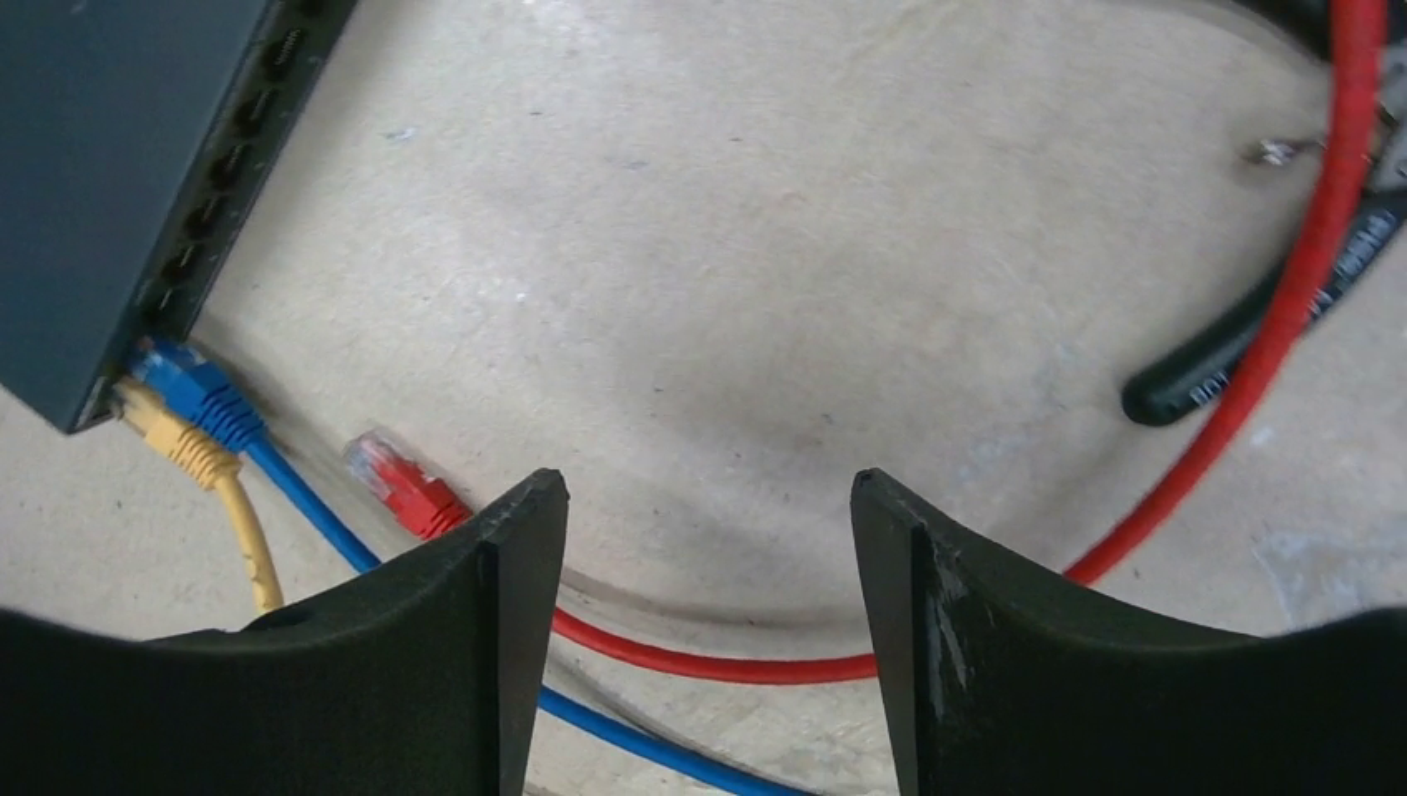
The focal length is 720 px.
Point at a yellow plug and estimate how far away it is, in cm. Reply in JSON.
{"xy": [175, 440], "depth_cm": 18.4}
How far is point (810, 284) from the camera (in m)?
0.159
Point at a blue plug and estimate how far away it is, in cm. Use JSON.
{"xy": [199, 392], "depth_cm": 17.8}
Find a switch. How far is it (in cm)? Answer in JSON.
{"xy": [98, 165], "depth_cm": 15.0}
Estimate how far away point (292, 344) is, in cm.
18.8
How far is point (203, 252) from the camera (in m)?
0.172
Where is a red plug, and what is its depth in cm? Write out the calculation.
Location: (399, 481)
Edge pixels: (386, 503), (423, 466)
Span in the image = sqrt((423 - 386)^2 + (503 - 466)^2) = 52 px
Real span ≈ 1.3 cm
Depth = focal length * real span / span in the image = 720 * 1.3 / 52 = 18.0 cm
